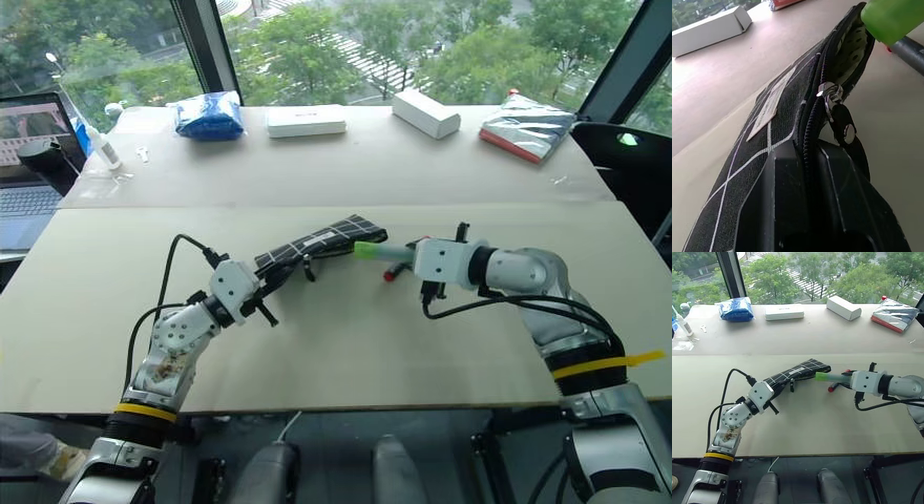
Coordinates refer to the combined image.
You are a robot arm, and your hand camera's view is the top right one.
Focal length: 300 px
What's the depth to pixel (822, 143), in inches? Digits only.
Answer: 3.5
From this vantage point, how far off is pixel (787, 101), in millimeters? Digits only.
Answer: 120
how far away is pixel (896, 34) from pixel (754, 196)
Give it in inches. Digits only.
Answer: 3.9
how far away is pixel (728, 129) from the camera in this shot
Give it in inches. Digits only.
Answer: 9.5
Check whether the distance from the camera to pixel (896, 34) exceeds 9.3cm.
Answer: Yes
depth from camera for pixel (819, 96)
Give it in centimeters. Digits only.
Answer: 10.8
